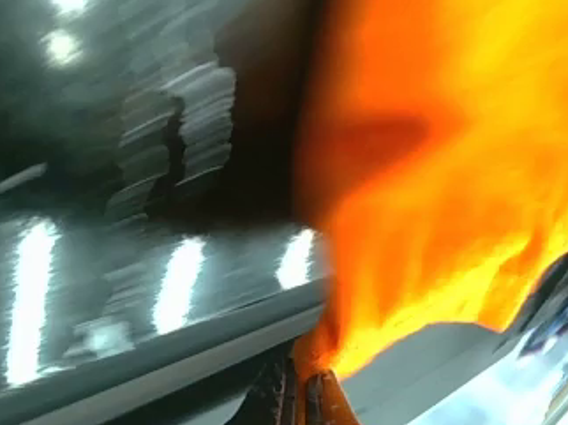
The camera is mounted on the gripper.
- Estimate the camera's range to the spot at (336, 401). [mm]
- roughly 111 millimetres
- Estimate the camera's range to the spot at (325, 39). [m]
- roughly 0.135 metres
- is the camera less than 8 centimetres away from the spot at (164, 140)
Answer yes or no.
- no
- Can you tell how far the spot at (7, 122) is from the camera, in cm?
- roughly 10.0 centimetres
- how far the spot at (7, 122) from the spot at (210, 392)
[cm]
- roughly 12.1 centimetres
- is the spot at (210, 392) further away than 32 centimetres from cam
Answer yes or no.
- no
